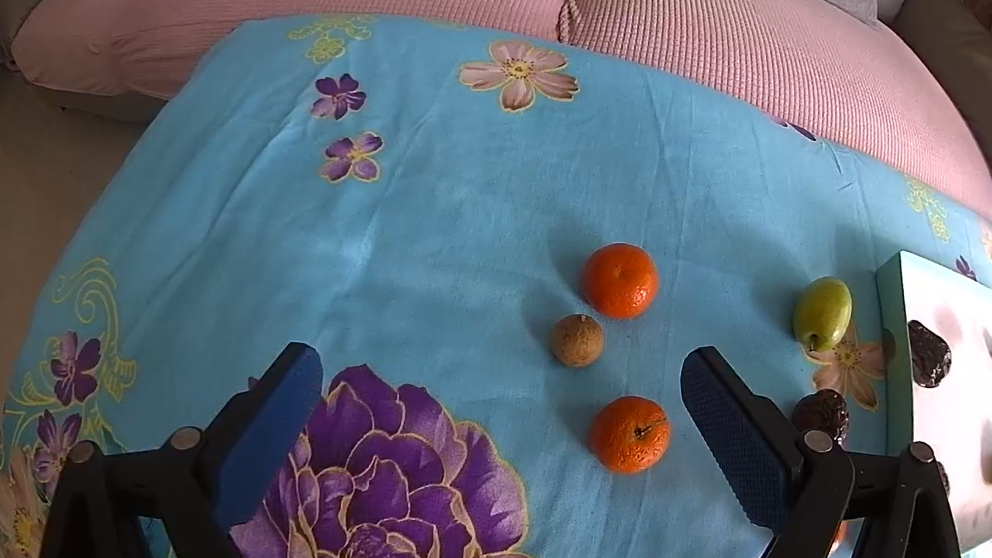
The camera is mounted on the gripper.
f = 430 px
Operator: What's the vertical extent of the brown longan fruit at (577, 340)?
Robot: About 17 millimetres
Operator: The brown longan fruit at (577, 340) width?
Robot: About 25 millimetres
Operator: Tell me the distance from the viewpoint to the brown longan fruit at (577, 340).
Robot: About 193 millimetres
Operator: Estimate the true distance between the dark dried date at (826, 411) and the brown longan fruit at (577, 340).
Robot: About 147 millimetres
